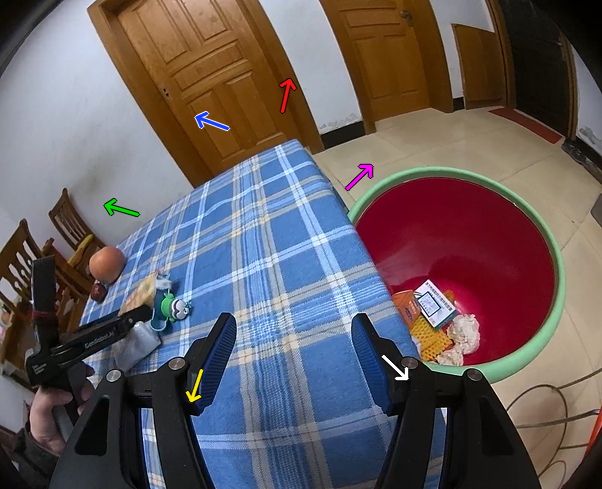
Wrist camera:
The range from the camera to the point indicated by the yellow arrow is 0.06 m.
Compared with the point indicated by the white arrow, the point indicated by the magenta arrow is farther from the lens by 1.18 m.
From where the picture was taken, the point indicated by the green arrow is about 1.37 m away.
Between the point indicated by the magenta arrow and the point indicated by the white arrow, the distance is 1.37 m.
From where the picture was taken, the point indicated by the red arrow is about 1.16 m away.
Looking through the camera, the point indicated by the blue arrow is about 1.37 m away.
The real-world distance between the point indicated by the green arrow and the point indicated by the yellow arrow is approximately 2.03 m.
